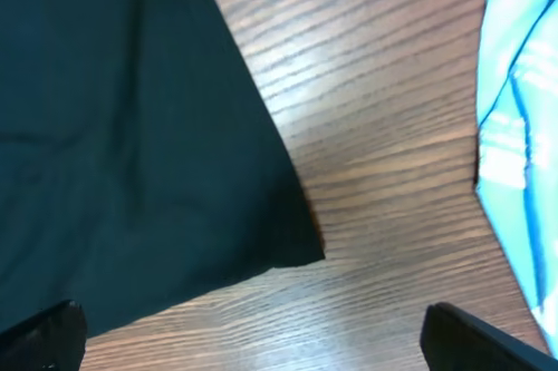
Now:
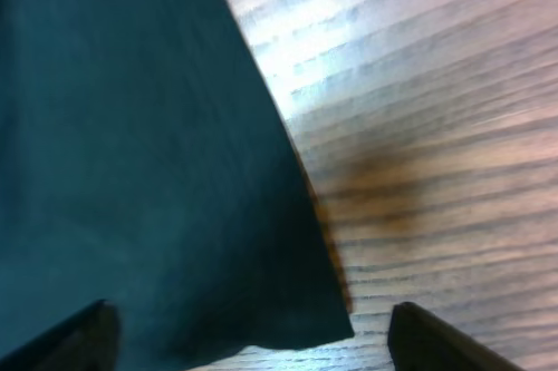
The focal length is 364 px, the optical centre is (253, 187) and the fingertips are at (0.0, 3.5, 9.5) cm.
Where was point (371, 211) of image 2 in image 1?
[331, 194]
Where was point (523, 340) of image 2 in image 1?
[409, 257]
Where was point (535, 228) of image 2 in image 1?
[411, 201]
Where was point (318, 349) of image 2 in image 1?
[307, 269]
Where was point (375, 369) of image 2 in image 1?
[336, 278]
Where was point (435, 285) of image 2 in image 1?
[365, 231]
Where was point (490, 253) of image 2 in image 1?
[390, 214]
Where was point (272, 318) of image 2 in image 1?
[283, 249]
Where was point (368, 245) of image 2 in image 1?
[331, 212]
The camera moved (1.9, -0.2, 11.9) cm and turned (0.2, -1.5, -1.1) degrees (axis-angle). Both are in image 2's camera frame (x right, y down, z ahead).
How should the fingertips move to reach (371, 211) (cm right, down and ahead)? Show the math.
In image 1: (331, 194)
Lens distortion: small
With the camera's turn undone = (331, 194) rotated by (-0.2, 1.5, 1.1) degrees = (341, 197)
Parallax in x = 341 - 371 = -30 px
Pixels from centre = 341 - 253 = 88 px
Depth = (focal length * move right - pixels from centre * move ahead) / parallax = (364 * 1.9 - 88 * 11.9) / (-30) = (691.6 - 1047.2) / (-30) = -355.6 / (-30) = 11.9 cm
Right of the camera = (x - centre x) * depth / focal length = (371 - 253) * 11.9 / 364 = 3.9 cm
Down from the camera = (y - centre y) * depth / focal length = (211 - 187) * 11.9 / 364 = 0.8 cm
Offset = (right, down, depth) - fingertips = (3.9, 0.8, 11.9) - (0.0, 3.5, 9.5) = (3.9, -2.7, 2.4) cm
Would closing now pinch that exact spot? no
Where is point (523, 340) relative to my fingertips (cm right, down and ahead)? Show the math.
In image 1: (409, 257)
Lens distortion: small
With the camera's turn undone = (409, 257) rotated by (-0.2, 1.5, 1.1) degrees = (419, 262)
Parallax in x = 419 - 523 = -104 px
Pixels from centre = 419 - 253 = 166 px
Depth = (focal length * move right - pixels from centre * move ahead) / parallax = (364 * 1.9 - 166 * 11.9) / (-104) = (691.6 - 1975.4) / (-104) = -1283.8 / (-104) = 12.3 cm
Right of the camera ~ 9.3 cm
Down from the camera ~ 5.3 cm
Offset = (right, down, depth) - fingertips = (9.3, 5.3, 12.3) - (0.0, 3.5, 9.5) = (9.3, 1.8, 2.8) cm
Would closing now pinch that exact spot? no
